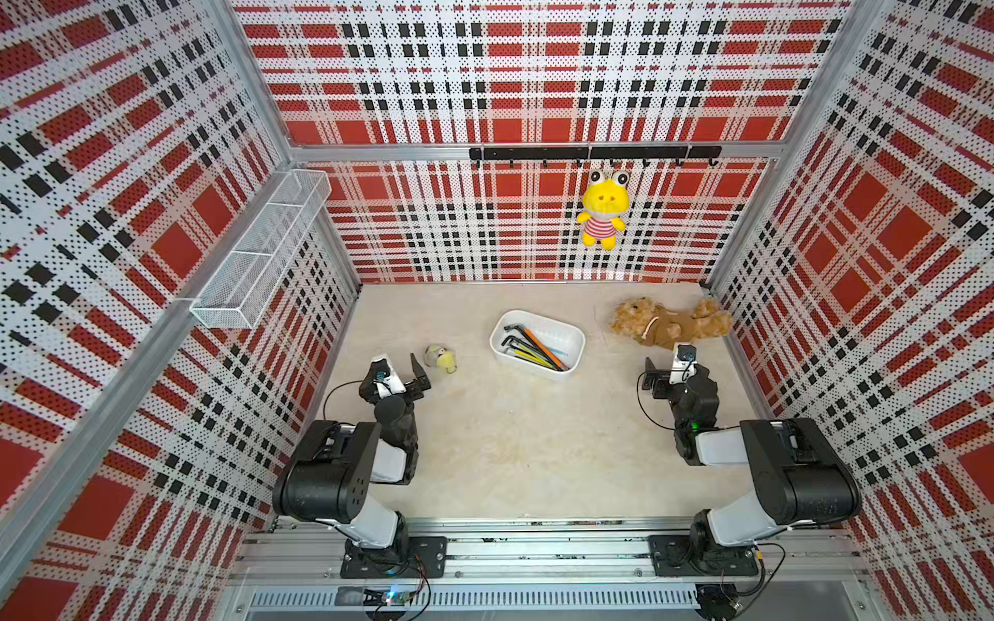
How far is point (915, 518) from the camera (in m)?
0.648
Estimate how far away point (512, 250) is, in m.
1.214
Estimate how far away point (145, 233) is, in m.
0.580
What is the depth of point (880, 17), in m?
0.702
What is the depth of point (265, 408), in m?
0.849
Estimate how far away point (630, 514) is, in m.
0.806
